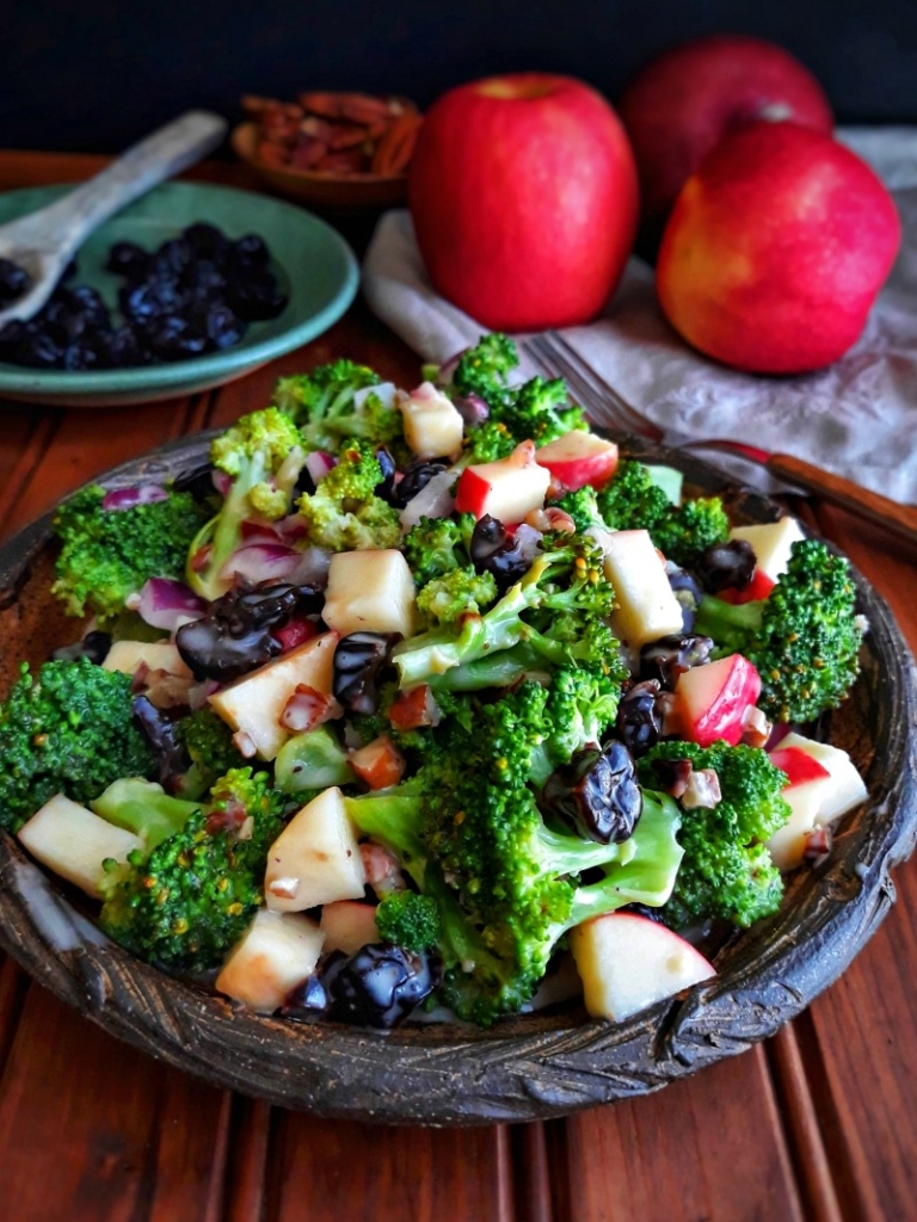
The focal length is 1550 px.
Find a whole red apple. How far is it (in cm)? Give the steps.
Pixel: (523, 199)
Edge pixels: (509, 74), (539, 326)
Apparent span = √((539 − 509)² + (326 − 74)²) = 254 px
True span ≈ 7.5 cm
Distance = focal length × true span / apparent span = 1550 × 7.5 / 254 = 45.8 cm
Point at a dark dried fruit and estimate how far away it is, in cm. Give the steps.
Pixel: (367, 986)
Edge pixels: (285, 1005), (439, 971)
Apparent span = √((439 − 285)² + (1005 − 971)²) = 158 px
True span ≈ 2.7 cm
Distance = focal length × true span / apparent span = 1550 × 2.7 / 158 = 26.5 cm
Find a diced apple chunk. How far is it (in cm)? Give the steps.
Pixel: (814, 798)
Edge pixels: (782, 870), (838, 747)
Apparent span = √((838 − 782)² + (870 − 747)²) = 135 px
True span ≈ 2.6 cm
Distance = focal length × true span / apparent span = 1550 × 2.6 / 135 = 29.9 cm
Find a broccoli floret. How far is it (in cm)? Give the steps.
Pixel: (508, 857)
Edge pixels: (444, 729), (554, 948)
Apparent span = √((554 − 444)² + (948 − 729)²) = 245 px
True span ≈ 4.3 cm
Distance = focal length × true span / apparent span = 1550 × 4.3 / 245 = 27.2 cm
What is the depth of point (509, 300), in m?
0.468
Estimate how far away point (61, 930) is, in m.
0.270
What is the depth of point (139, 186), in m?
0.511
